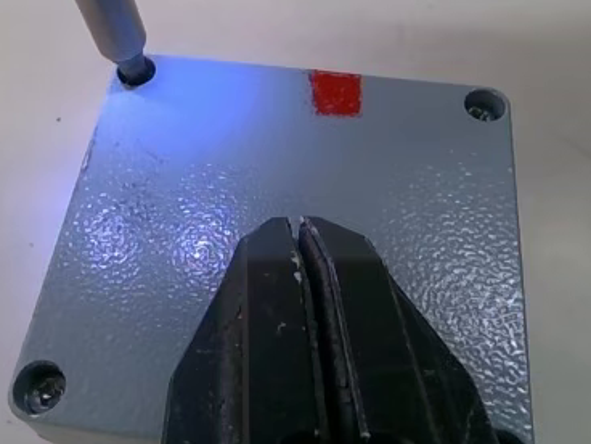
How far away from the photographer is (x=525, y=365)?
0.10m

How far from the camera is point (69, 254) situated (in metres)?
0.10

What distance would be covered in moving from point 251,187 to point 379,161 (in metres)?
0.02

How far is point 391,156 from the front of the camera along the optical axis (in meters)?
0.12

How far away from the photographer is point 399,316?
7.2 cm

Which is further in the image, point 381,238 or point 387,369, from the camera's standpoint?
point 381,238

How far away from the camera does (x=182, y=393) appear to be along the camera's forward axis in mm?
65

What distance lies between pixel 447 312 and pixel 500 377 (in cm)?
1.2

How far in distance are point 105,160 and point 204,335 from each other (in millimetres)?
53

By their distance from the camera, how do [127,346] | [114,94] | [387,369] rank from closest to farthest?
1. [387,369]
2. [127,346]
3. [114,94]

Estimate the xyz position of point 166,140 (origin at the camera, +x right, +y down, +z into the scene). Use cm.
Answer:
(-2.4, -1.5, 11.6)

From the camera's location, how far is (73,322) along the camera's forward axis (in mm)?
99

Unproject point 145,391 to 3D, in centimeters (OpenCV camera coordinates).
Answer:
(-2.3, 2.6, 9.5)

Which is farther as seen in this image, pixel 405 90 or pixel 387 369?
pixel 405 90

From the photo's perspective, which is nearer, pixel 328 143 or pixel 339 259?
pixel 339 259

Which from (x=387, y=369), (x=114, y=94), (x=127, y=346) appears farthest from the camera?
(x=114, y=94)

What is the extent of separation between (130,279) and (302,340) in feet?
0.15

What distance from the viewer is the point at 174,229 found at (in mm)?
108

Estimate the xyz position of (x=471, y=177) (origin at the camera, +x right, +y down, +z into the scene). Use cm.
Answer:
(3.1, -0.8, 11.7)

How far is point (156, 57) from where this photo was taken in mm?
125

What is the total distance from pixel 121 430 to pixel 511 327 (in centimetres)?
6.3

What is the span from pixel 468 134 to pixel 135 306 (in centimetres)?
6.8

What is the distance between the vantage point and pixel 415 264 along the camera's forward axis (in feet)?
0.36
